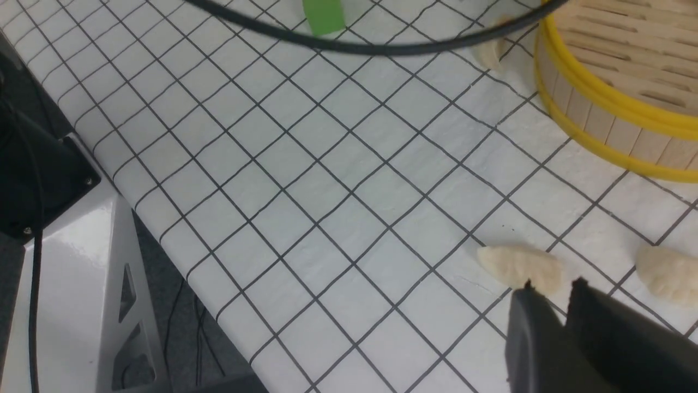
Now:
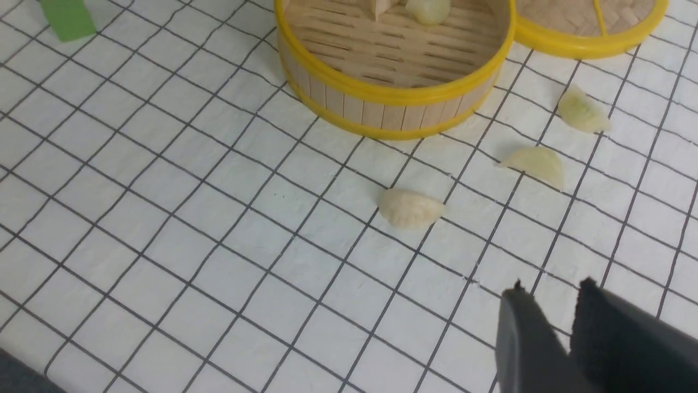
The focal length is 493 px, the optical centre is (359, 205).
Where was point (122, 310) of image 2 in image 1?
[327, 318]
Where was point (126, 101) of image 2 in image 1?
[363, 102]
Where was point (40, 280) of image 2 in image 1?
[261, 269]
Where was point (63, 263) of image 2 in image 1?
[283, 256]
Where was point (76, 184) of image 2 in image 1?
[306, 180]
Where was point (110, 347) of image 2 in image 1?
[311, 355]
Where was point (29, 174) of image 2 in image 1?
[268, 163]
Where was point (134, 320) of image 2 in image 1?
[337, 331]
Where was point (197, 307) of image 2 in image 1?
[399, 334]
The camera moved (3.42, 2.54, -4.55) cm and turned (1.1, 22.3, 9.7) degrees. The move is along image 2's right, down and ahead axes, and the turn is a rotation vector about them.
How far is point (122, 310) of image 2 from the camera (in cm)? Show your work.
In image 1: (327, 318)
Lens distortion: small
Without the rotation = (327, 318) rotated by (-1.1, -22.3, -9.7) degrees = (143, 362)
Disparity in y = 362 − 310 = 52 px
Pixels from centre = 362 − 205 = 157 px
Depth = (focal length × move down − pixels from centre × move ahead) ÷ disparity = (493 × 2.54 − 157 × (-4.55)) ÷ 52 = (1252.22 − (-714.35)) ÷ 52 = 1966.57 ÷ 52 = 37.8 cm
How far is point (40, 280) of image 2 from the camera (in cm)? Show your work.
In image 1: (261, 269)
Lens distortion: small
Without the rotation = (261, 269) rotated by (-1.1, -22.3, -9.7) degrees = (49, 327)
Disparity in y = 327 − 280 = 47 px
Pixels from centre = 327 − 205 = 122 px
Depth = (focal length × move down − pixels from centre × move ahead) ÷ disparity = (493 × 2.54 − 122 × (-4.55)) ÷ 47 = (1252.22 − (-555.1)) ÷ 47 = 1807.32 ÷ 47 = 38.5 cm
